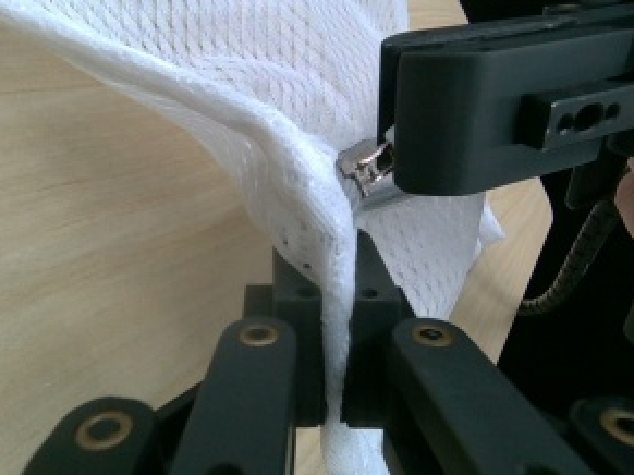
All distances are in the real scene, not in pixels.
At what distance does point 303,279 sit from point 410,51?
0.04 meters

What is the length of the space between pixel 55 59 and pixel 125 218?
0.154 ft

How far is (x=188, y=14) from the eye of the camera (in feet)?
0.49

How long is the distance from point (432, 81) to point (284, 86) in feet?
0.37

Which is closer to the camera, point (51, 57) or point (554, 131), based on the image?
point (554, 131)

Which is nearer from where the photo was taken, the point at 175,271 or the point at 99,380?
the point at 99,380

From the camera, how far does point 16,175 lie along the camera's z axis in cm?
10.5

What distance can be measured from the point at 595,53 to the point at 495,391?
0.186ft

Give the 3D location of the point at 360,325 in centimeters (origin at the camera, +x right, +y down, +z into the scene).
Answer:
(0.7, 1.5, 8.0)

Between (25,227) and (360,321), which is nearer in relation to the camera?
(360,321)

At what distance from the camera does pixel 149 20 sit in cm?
13.7

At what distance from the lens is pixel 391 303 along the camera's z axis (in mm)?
79

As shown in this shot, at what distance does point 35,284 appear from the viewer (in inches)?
4.03

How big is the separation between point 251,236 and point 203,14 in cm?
7.6

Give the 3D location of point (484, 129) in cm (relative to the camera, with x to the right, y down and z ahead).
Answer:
(2.6, -1.7, 7.6)

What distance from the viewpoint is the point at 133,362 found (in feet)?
0.38

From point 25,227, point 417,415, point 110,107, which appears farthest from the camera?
point 110,107

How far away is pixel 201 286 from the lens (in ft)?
0.46

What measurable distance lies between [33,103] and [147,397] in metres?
0.08

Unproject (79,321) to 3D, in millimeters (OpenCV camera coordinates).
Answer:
(-57, 20, 108)

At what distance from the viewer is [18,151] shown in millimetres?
107

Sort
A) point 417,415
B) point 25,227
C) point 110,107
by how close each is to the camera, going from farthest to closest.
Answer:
point 110,107, point 25,227, point 417,415

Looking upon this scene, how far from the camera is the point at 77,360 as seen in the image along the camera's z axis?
10.5cm
